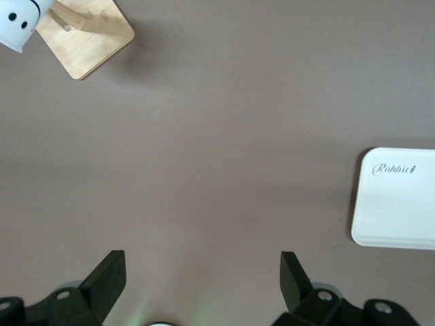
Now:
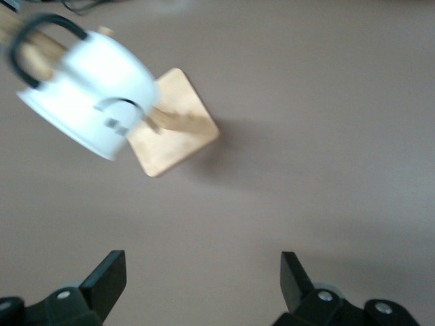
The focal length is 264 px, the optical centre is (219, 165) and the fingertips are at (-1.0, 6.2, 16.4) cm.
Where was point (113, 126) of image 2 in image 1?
[16, 20]
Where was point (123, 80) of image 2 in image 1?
out of view
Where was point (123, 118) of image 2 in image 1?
[24, 13]
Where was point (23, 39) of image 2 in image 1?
out of view
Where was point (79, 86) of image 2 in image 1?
out of view
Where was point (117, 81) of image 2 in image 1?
out of view
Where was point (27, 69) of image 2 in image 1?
out of view
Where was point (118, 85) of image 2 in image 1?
out of view
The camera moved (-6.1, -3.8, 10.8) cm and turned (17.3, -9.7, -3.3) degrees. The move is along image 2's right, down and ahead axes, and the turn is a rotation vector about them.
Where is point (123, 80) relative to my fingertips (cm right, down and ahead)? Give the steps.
Same point in image 1: out of view, so can't triangulate
Depth ≈ 22.8 cm
Right of the camera = (x − centre x) × depth ÷ focal length = (123 − 219) × 22.8 ÷ 264 = -8.3 cm
Down from the camera = (y − centre y) × depth ÷ focal length = (80 − 165) × 22.8 ÷ 264 = -7.3 cm
From the fingertips = (right, down, depth) − fingertips = (-8.3, -7.3, 22.8) − (-1.0, 6.2, 16.4) = (-7.3, -13.5, 6.4) cm
Between the fingers? no
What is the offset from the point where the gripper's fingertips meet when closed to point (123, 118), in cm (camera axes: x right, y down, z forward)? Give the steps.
Same point in image 1: (24, 13)
Lens distortion: small
Without the rotation = (24, 13) rotated by (-17.3, 9.7, 3.3) degrees = (107, 107)
Disparity in x = 107 − 123 = -16 px
Pixels from centre = 107 − 219 = -112 px
Depth = (focal length × move right − pixels from centre × move ahead) ÷ disparity = (264 × (-6.1) − (-112) × 10.8) ÷ (-16) = (-1610.4 − (-1209.6)) ÷ (-16) = -400.8 ÷ (-16) = 25.1 cm
Right of the camera = (x − centre x) × depth ÷ focal length = (123 − 219) × 25.1 ÷ 264 = -9.1 cm
Down from the camera = (y − centre y) × depth ÷ focal length = (118 − 165) × 25.1 ÷ 264 = -4.5 cm
From the fingertips = (right, down, depth) − fingertips = (-9.1, -4.5, 25.1) − (-1.0, 6.2, 16.4) = (-8.1, -10.7, 8.7) cm
Between the fingers? no
